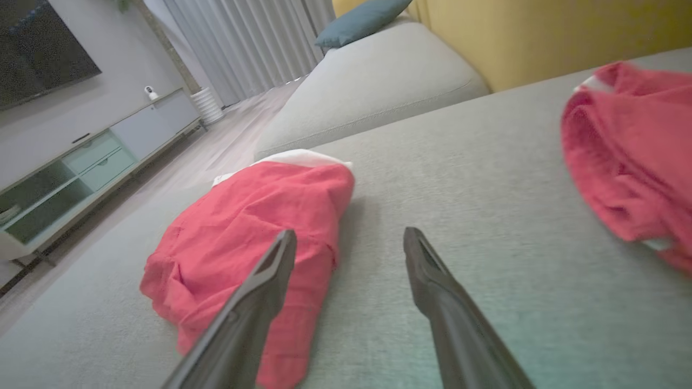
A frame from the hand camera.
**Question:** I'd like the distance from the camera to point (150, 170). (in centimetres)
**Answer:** 249.7

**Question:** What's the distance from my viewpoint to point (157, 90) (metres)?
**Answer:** 2.790

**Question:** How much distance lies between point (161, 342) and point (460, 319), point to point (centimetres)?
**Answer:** 23.3

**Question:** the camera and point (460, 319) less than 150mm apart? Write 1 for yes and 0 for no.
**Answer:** 1

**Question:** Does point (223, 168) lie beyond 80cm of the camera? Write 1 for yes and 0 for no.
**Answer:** 1

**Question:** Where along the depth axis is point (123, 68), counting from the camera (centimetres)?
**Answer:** 247.0

